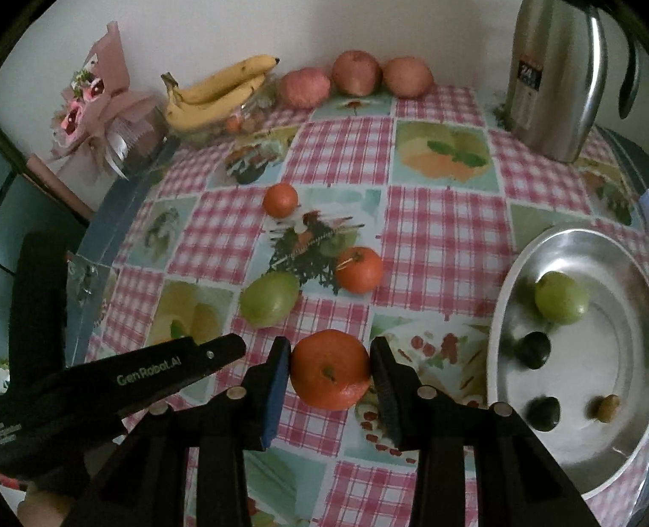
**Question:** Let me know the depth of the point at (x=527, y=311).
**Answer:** I'd estimate 15.8 centimeters.

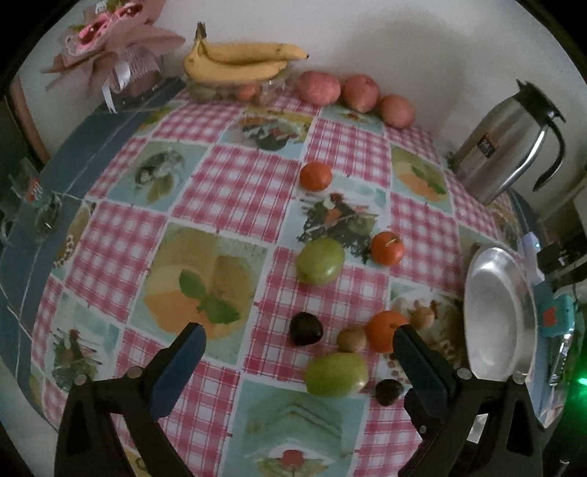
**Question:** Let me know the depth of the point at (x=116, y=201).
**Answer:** I'd estimate 21.1 centimeters.

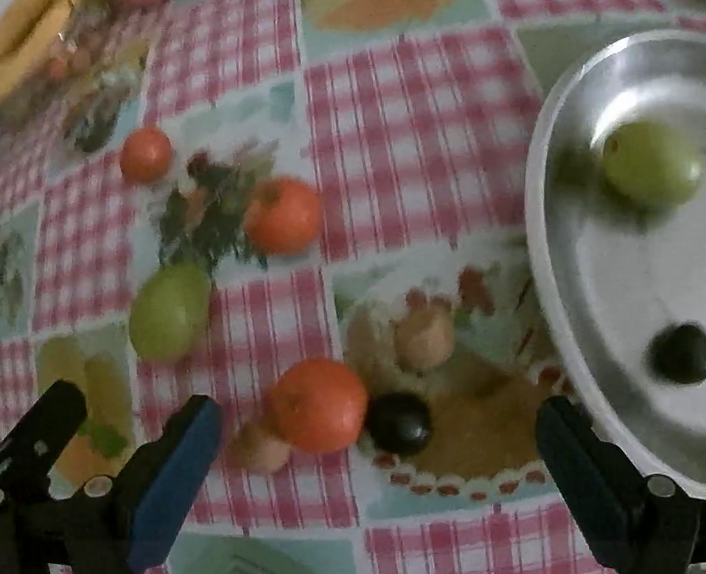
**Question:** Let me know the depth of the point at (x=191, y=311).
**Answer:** I'd estimate 18.4 centimeters.

